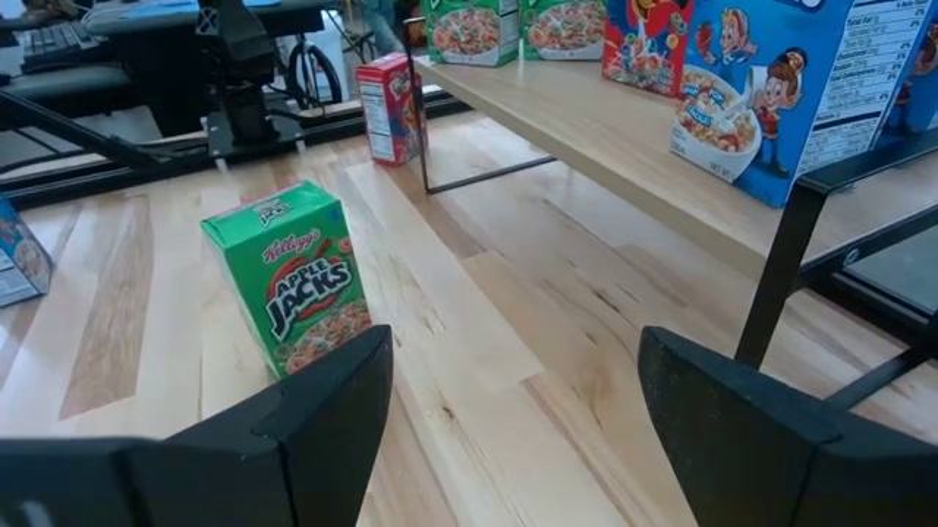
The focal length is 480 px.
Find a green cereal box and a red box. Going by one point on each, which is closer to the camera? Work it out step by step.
Green cereal box: pixel (282, 240), depth ≈ 27.1 cm
Red box: pixel (383, 78), depth ≈ 54.8 cm
Comparison: 27.1 < 54.8
Closer: green cereal box
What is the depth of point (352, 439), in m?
0.080
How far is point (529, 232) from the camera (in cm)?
46.8
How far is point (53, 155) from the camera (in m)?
0.692
